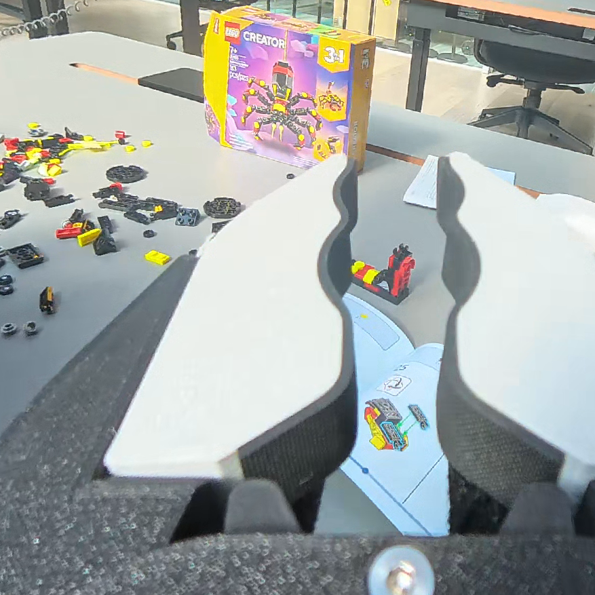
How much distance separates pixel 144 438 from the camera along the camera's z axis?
7.3cm

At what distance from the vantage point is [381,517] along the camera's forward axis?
0.272 meters

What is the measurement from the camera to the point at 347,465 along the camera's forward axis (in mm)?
276

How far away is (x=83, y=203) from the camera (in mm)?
503

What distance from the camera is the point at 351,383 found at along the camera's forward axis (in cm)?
7.7

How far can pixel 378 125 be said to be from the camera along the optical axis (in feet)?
2.248

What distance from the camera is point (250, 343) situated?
3.22 inches

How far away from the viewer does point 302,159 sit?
0.563 m

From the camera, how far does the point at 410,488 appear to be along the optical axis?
0.884ft
